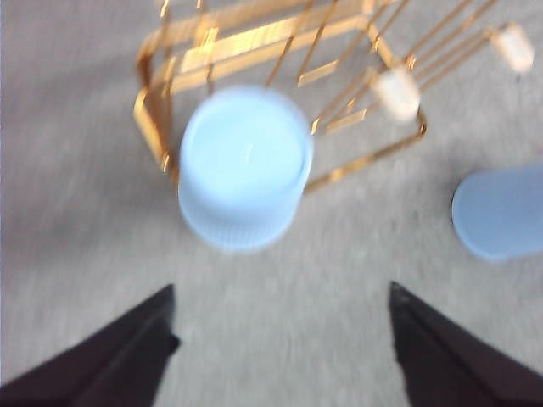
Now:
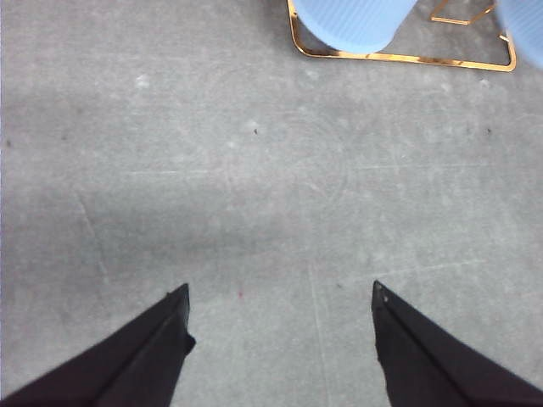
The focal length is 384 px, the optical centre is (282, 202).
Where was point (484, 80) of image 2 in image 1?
[398, 162]
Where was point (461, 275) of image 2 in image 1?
hidden
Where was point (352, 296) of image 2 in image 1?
out of view
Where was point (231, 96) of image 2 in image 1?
hidden
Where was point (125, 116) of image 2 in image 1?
hidden
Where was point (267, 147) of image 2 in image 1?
[208, 347]
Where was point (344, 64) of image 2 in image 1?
hidden
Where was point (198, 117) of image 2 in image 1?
hidden
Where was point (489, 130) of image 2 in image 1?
[415, 213]
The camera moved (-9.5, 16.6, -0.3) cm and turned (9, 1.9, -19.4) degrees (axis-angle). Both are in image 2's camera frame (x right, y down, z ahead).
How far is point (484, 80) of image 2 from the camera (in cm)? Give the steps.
In image 1: (398, 162)
Lens distortion: small
Without the rotation = (398, 162) rotated by (-9, -1.9, 19.4) degrees = (381, 260)
Parallax in y = 260 − 80 = 180 px
Pixels from centre = 260 − 202 = 58 px
Depth = (focal length × move down − pixels from centre × move ahead) ÷ parallax = (384 × 16.6 − 58 × (-0.3)) ÷ 180 = (6374.4 − (-17.4)) ÷ 180 = 6391.8 ÷ 180 = 35.5 cm
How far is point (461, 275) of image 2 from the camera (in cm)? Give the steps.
In image 1: hidden, so can't triangulate
Depth by eye ≈ 30.0 cm
